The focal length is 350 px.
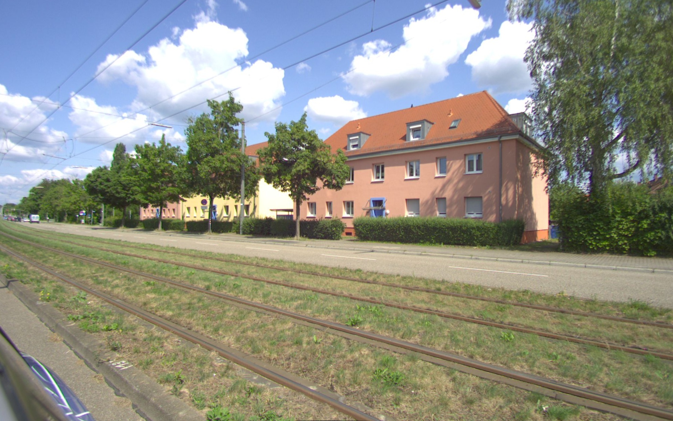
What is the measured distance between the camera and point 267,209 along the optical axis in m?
39.7

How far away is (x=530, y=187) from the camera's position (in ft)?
78.4

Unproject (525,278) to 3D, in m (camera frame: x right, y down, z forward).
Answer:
(5.43, 1.87, 9.76)

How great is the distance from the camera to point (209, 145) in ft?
104

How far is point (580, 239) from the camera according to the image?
626 inches

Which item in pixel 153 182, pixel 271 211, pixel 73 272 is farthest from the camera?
pixel 153 182

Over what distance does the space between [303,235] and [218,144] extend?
39.6 feet

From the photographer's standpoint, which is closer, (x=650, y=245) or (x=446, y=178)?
(x=650, y=245)

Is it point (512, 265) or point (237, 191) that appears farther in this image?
point (237, 191)

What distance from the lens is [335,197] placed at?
31.2 meters

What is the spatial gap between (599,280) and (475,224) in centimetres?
984

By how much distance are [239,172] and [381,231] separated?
1789 cm

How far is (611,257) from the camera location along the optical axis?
48.8 feet

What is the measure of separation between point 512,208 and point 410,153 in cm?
807

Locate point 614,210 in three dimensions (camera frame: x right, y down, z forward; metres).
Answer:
(12.33, 0.06, 15.20)

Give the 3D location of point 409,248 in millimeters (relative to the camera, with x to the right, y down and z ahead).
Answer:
(4511, 2230, 20207)

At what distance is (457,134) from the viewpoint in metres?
24.7

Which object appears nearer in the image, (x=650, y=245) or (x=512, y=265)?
(x=512, y=265)

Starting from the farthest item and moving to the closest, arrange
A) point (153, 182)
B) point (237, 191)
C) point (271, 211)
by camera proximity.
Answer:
1. point (153, 182)
2. point (271, 211)
3. point (237, 191)

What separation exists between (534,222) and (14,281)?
89.0ft

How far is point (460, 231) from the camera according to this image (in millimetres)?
19605

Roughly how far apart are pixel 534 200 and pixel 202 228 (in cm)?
3244

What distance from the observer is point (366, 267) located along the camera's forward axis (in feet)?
38.7
